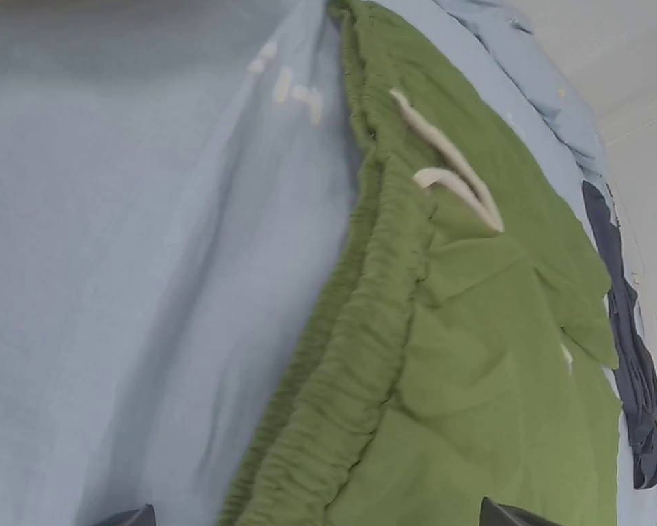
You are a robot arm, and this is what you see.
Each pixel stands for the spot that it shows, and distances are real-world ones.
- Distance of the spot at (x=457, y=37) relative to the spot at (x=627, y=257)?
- Approx. 0.848 metres
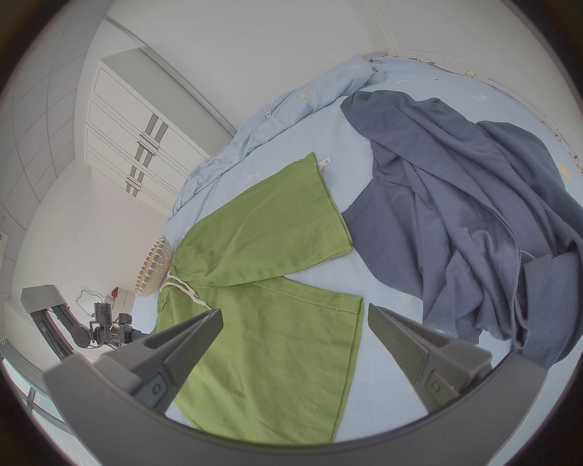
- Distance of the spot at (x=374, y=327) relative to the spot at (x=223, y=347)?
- Approx. 0.214 metres
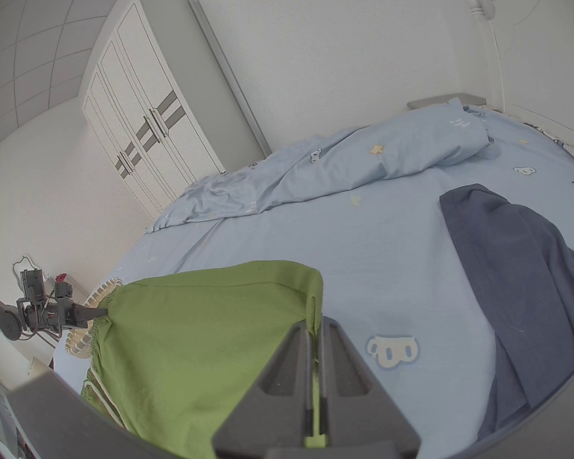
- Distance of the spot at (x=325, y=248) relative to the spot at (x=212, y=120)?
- Approx. 1.285 metres
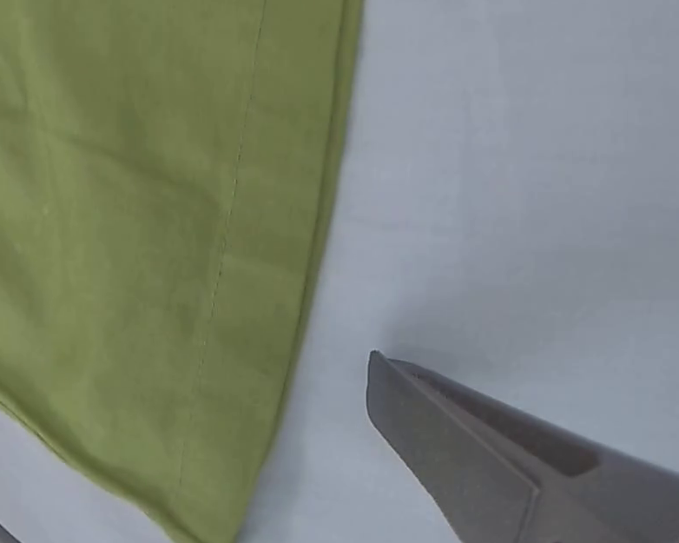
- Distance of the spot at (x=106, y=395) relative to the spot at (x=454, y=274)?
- Approx. 0.104 metres
